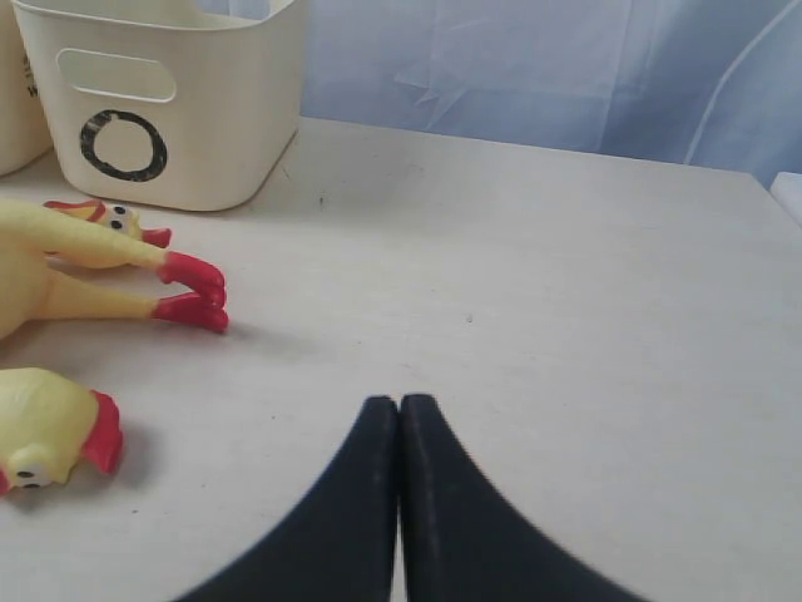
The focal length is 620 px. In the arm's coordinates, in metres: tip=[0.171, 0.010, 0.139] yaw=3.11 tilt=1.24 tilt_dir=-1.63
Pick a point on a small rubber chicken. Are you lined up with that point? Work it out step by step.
Small rubber chicken: pixel (38, 291)
Spot straight below the gripper: below the picture
Gap right in the picture ≈ -0.185 m
Gap up in the picture ≈ 0.194 m
Picture right, in the arm's axes = (cos(yaw), sin(yaw)) = (cos(3.11), sin(3.11)) = (-1.000, 0.032)
Picture up, in the arm's axes = (-sin(yaw), cos(yaw)) = (-0.032, -1.000)
Move = gap right × picture right + gap up × picture up = -0.185 × (-1.000, 0.032) + 0.194 × (-0.032, -1.000) = (0.179, -0.200) m
Goal = tip + move = (0.171, 0.010) + (0.179, -0.200) = (0.350, -0.190) m
Length of the move = √(0.179² + (-0.200)²) = 0.268 m
Lined up (within 0.02 m)? 0.268 ≥ 0.02, so no
